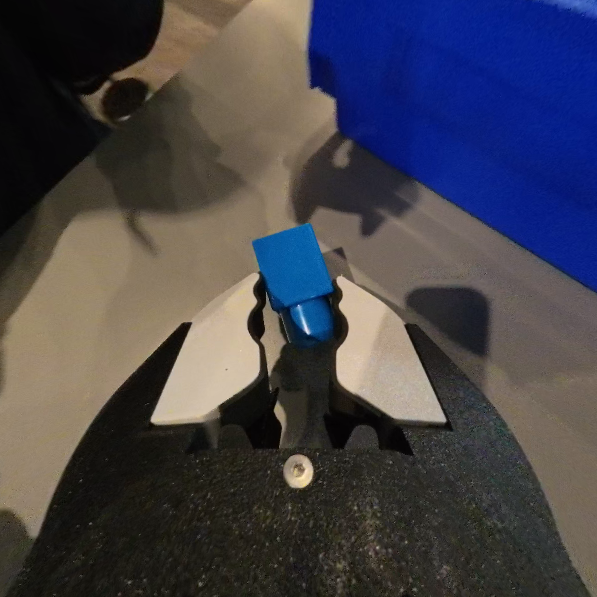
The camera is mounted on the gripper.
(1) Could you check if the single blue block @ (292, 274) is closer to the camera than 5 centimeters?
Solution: No.
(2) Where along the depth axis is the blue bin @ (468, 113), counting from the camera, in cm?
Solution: Approximately 12 centimeters.
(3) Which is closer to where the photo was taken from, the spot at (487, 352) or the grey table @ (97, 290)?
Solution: The spot at (487, 352).
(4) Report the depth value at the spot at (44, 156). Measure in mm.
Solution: Approximately 190 millimeters.
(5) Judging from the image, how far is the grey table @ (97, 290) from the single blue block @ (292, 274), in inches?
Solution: Approximately 6 inches.
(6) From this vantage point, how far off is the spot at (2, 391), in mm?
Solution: Approximately 169 millimeters.
